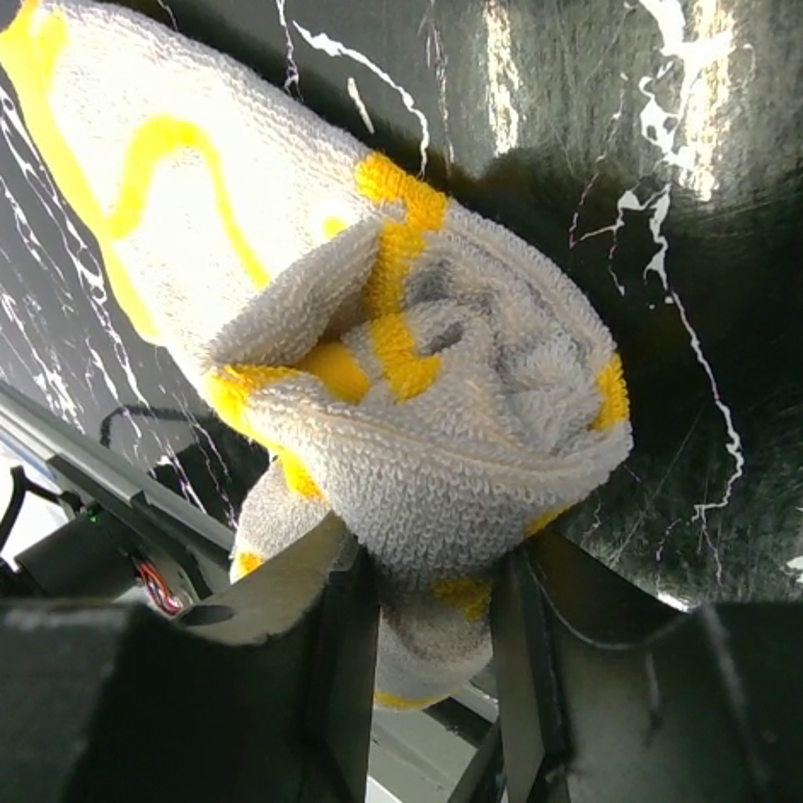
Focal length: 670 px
With respect to the gripper tips, the lateral displacement of the towel near (425, 377) is 1 mm to the left.
